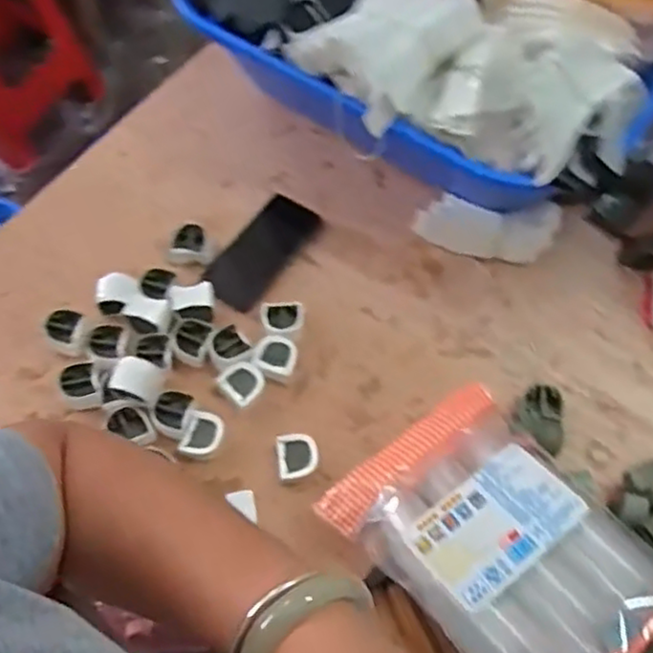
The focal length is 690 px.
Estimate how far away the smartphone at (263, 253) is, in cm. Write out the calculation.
Opposite edges: (300, 204), (218, 300)
Actual span parallel to the image plane ≈ 15.9 cm
Apparent span = √((300 − 218)² + (300 − 204)²) = 126 px
Distance = focal length × actual span ÷ apparent span = 690 × 15.9 ÷ 126 = 87.1 cm
